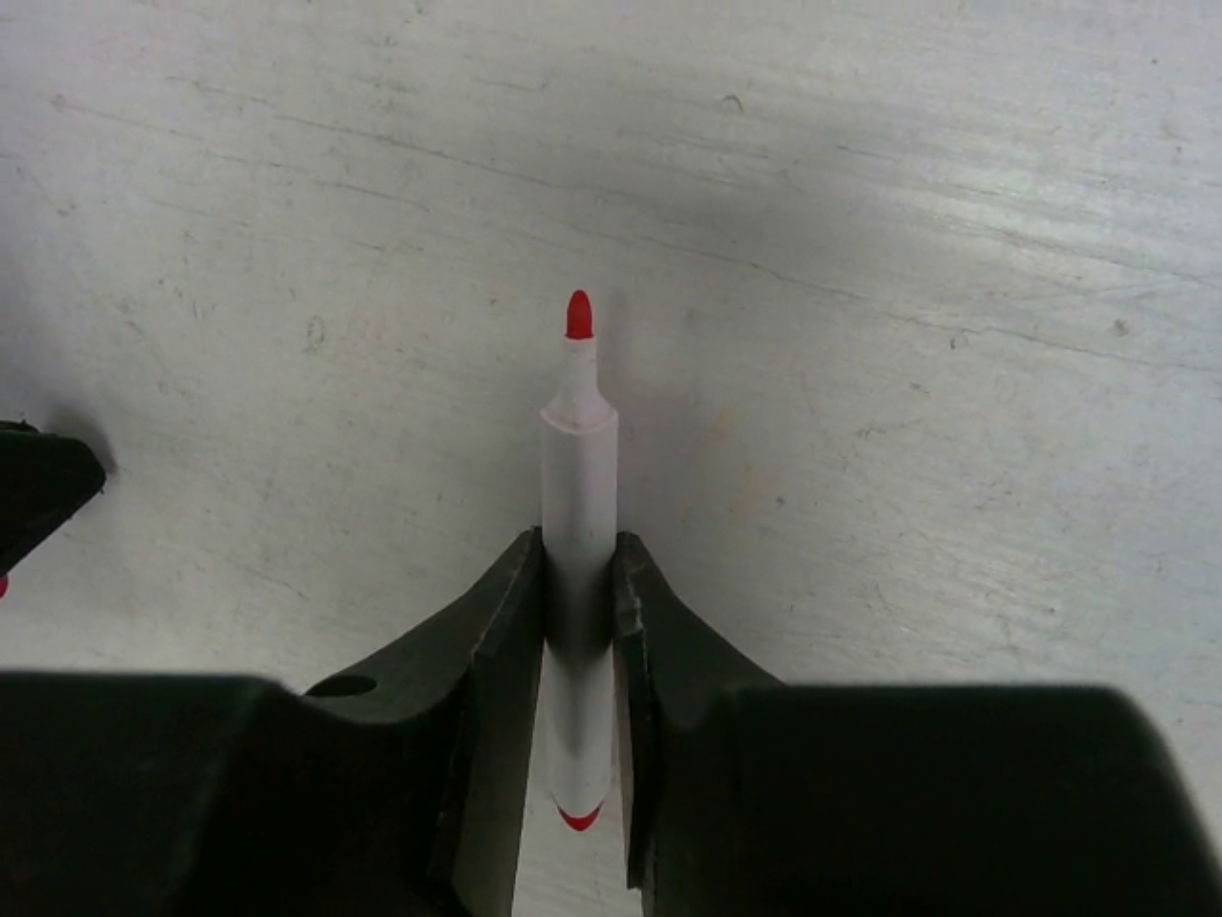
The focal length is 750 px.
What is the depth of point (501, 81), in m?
0.130
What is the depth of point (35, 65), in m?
0.148
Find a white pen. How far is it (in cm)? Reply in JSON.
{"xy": [579, 419], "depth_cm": 12.7}
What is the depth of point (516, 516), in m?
0.154
